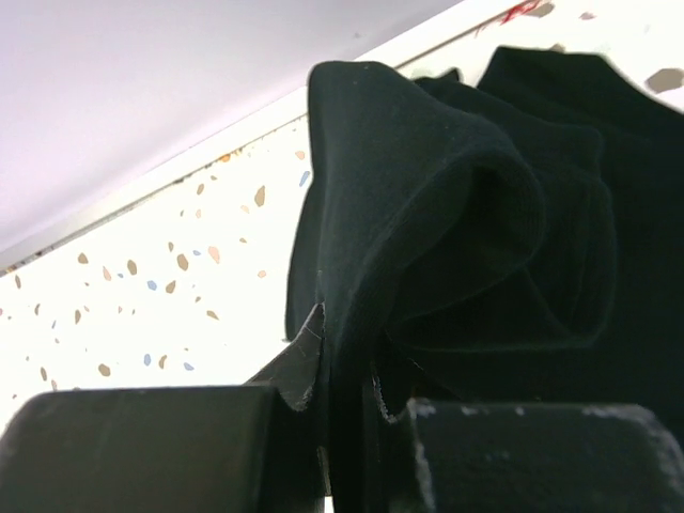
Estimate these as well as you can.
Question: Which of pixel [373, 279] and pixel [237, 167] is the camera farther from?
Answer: Pixel [237, 167].

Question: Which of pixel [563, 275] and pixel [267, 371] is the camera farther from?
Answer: Pixel [563, 275].

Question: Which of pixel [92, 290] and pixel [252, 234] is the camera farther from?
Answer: Pixel [92, 290].

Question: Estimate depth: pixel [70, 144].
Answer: 33.1 centimetres.

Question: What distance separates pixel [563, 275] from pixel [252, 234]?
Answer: 25.2 centimetres.

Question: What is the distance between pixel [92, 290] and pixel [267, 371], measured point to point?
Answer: 46.6 centimetres.

